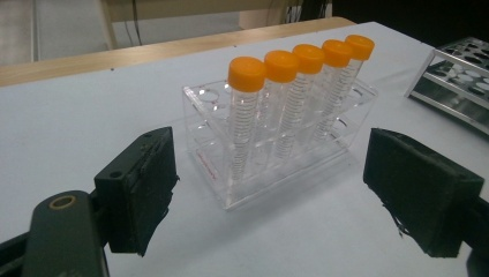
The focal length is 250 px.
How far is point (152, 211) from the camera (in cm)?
7.8
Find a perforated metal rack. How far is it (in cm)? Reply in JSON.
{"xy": [450, 87], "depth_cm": 31.3}
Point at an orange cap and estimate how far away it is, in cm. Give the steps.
Location: (247, 72)
Endpoints: (228, 72), (265, 76)
Apparent size = sqrt((265 - 228)^2 + (76 - 72)^2) = 37 px
Actual size: about 2.0 cm
Distance from the camera = focal length * actual size / apparent size = 250 * 2.0 / 37 = 13.5 cm
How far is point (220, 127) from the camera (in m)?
0.170
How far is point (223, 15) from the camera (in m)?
2.550
